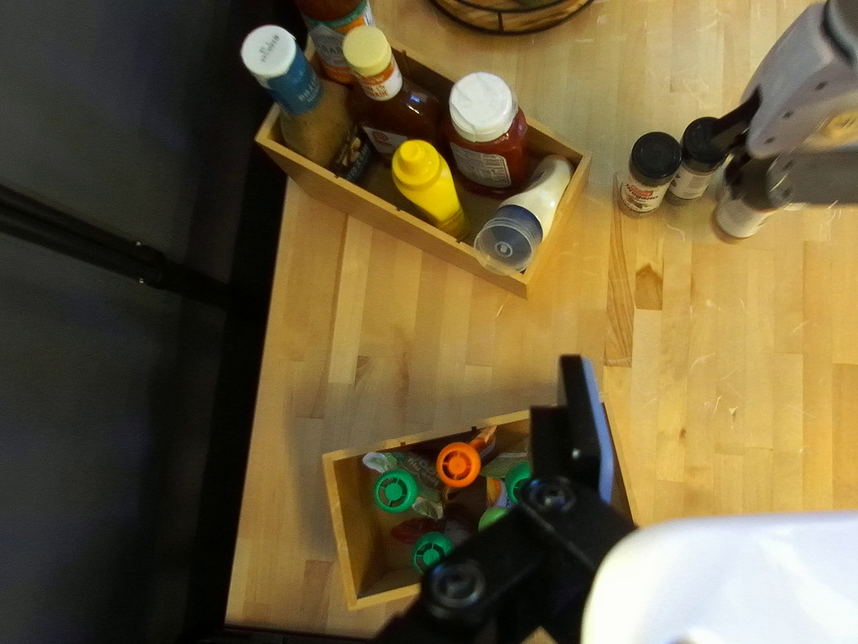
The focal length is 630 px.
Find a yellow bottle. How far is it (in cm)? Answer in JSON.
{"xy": [420, 170], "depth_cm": 51.7}
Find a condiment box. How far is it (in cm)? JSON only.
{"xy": [372, 202], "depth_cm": 57.2}
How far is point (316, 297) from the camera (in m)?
0.66
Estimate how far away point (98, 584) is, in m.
0.65
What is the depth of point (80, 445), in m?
0.62
